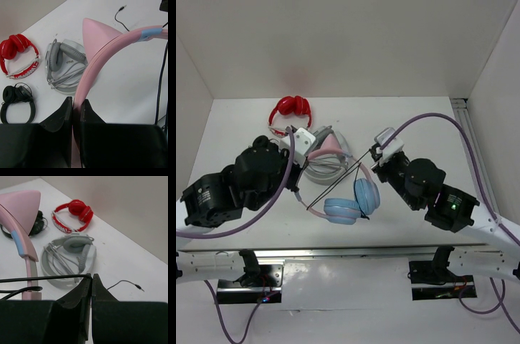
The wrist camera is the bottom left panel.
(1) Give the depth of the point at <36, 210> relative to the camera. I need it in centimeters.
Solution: I'd estimate 14.8 centimeters.
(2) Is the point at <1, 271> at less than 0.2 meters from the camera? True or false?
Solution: False.
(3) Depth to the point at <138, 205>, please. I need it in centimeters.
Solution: 59.0 centimeters or so.
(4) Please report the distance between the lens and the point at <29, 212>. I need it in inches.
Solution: Its depth is about 5.5 inches.
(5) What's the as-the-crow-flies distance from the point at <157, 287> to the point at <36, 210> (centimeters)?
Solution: Close to 60.6 centimeters.
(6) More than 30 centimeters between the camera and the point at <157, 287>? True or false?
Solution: True.
